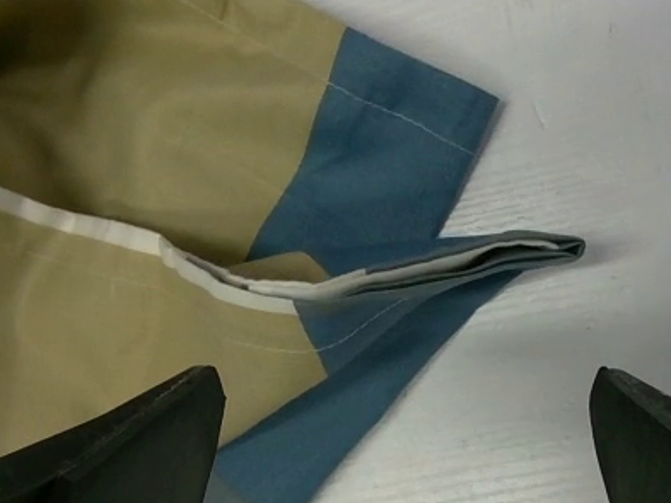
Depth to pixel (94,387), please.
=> Seen from the camera, pixel (94,387) lies at a depth of 283 millimetres.
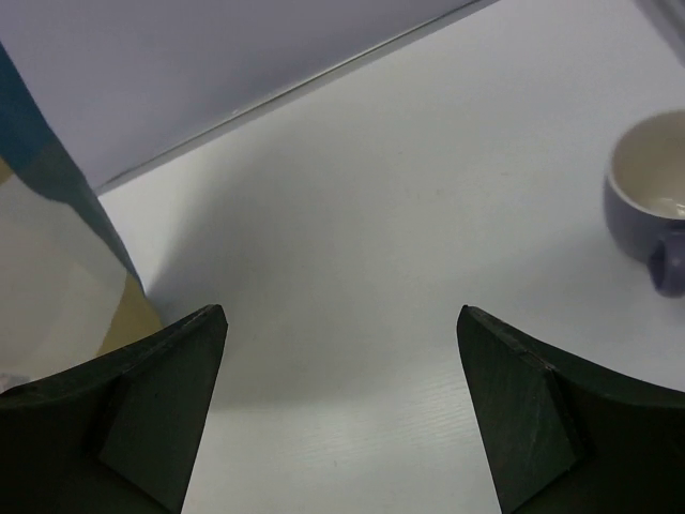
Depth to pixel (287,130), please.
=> Seen from the camera, pixel (287,130) lies at a depth of 591 millimetres.
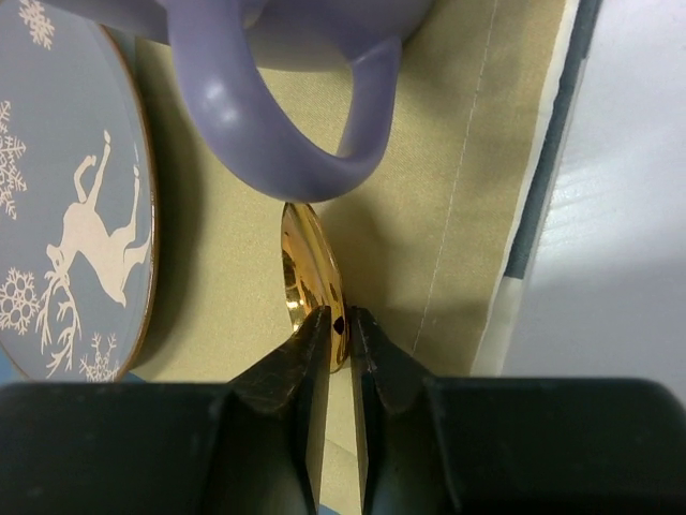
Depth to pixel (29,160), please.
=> Seen from the camera, pixel (29,160) lies at a depth of 247 millimetres.
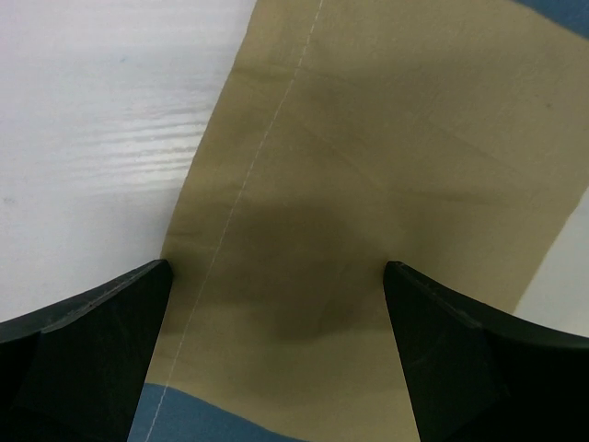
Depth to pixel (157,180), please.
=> Seen from the camera, pixel (157,180) lies at a depth of 143 millimetres.
